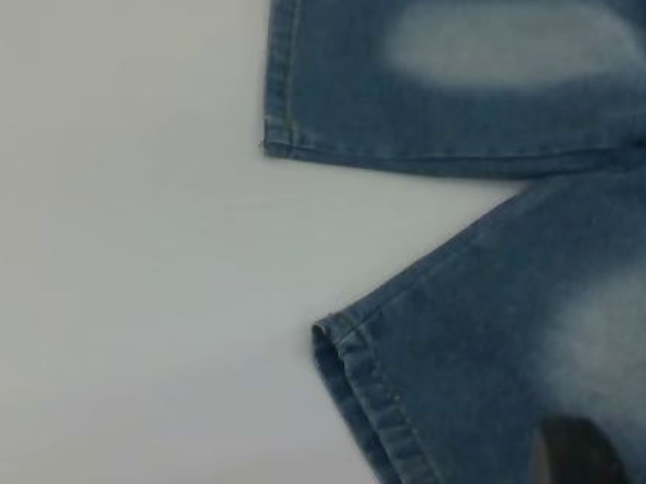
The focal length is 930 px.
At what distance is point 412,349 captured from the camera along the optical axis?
19.40 inches

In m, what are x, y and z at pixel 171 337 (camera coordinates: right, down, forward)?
(-0.084, 0.053, 0.516)

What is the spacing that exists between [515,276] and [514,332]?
36 mm

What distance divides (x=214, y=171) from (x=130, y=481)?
21.1 cm

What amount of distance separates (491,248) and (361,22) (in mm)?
220

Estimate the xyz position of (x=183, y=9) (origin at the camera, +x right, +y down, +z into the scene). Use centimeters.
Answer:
(-10.2, -17.0, 69.6)

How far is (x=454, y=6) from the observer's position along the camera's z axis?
2.152ft

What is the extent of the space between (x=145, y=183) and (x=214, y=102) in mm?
81

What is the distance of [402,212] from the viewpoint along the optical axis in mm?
563

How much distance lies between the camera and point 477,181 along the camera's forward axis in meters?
0.575

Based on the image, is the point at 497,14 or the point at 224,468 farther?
the point at 497,14

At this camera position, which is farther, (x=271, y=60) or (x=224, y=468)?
(x=271, y=60)

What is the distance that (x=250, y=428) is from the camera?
47.8cm

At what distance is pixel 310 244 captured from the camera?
0.551 m

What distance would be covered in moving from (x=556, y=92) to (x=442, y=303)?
180 mm

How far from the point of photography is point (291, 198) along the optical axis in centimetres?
57.6

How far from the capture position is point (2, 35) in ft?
2.243

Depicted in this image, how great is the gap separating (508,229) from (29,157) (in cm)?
30.6

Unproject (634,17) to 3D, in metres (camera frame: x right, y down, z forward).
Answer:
(0.211, -0.152, 0.640)

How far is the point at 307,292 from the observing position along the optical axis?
0.529 m
